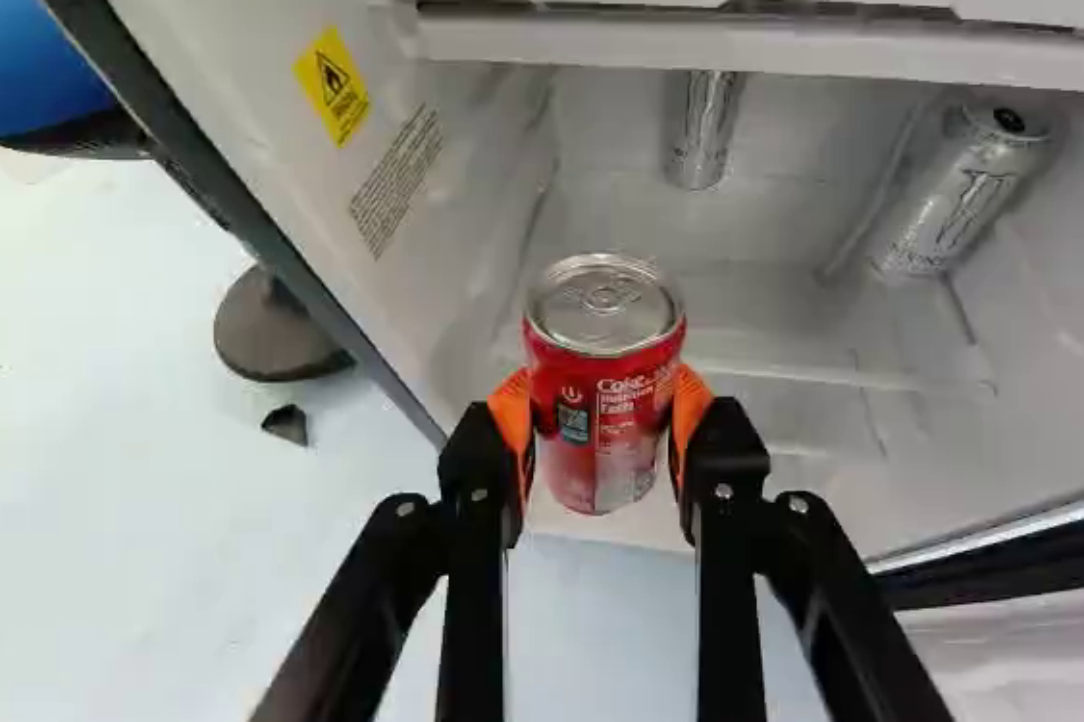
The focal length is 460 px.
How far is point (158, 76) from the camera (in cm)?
11.8
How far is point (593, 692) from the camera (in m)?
0.566
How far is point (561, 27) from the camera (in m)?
0.184
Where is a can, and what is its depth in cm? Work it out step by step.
Location: (603, 314)
Edges: (530, 384), (672, 384)
Span in the image = 672 − 530 = 142 px
Actual span ≈ 4.8 cm
Depth = focal length × actual span / span in the image = 460 × 4.8 / 142 = 15.5 cm
